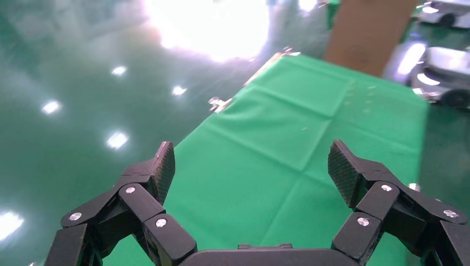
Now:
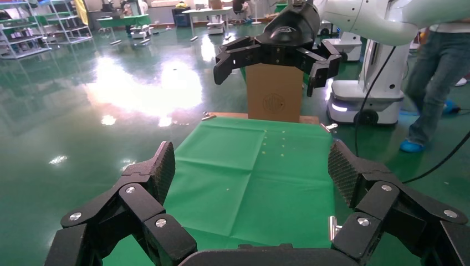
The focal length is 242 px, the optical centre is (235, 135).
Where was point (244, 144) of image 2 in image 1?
[326, 89]
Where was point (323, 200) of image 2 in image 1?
[407, 167]
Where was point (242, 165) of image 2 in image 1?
[322, 110]
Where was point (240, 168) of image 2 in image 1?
[320, 112]
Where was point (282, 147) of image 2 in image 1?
[367, 102]
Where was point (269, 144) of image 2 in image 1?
[353, 96]
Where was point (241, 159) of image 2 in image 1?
[322, 103]
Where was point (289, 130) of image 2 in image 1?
[377, 86]
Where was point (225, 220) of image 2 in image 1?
[301, 157]
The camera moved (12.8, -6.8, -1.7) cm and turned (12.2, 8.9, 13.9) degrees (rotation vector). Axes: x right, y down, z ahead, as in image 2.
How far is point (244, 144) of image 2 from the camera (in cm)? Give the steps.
Match in image 1: (326, 89)
Lens distortion: small
Without the rotation = (326, 89) rotated by (-12.2, -8.9, -13.9) degrees = (277, 127)
Parallax in x = 277 - 244 = 33 px
Pixels from centre = 277 - 235 = 42 px
Depth = (focal length · move right - pixels from centre · move ahead) / parallax = (242 · 12.8 - 42 · (-1.7)) / 33 = (3097.6 - (-71.4)) / 33 = 3169 / 33 = 96.0 cm
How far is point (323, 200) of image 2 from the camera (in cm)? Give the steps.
Match in image 1: (407, 167)
Lens distortion: small
Without the rotation = (407, 167) rotated by (-12.2, -8.9, -13.9) degrees = (369, 179)
Parallax in x = 369 - 323 = 46 px
Pixels from centre = 369 - 235 = 134 px
Depth = (focal length · move right - pixels from centre · move ahead) / parallax = (242 · 12.8 - 134 · (-1.7)) / 46 = (3097.6 - (-227.8)) / 46 = 3325.4 / 46 = 72.3 cm
